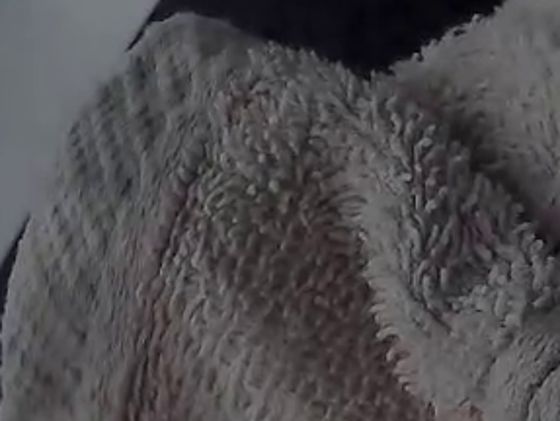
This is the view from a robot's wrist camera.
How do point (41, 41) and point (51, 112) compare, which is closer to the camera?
Point (51, 112), by the look of it.
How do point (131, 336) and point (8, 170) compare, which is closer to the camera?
Point (131, 336), by the look of it.
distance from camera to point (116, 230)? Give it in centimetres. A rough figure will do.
15 centimetres or so.
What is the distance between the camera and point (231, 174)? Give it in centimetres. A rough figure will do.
The camera is 15 centimetres from point (231, 174).
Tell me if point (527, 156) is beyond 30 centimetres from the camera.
No.
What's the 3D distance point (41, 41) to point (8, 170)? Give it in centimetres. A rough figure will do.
The distance is about 11 centimetres.
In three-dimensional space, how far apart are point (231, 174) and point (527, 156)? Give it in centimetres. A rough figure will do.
approx 4 centimetres
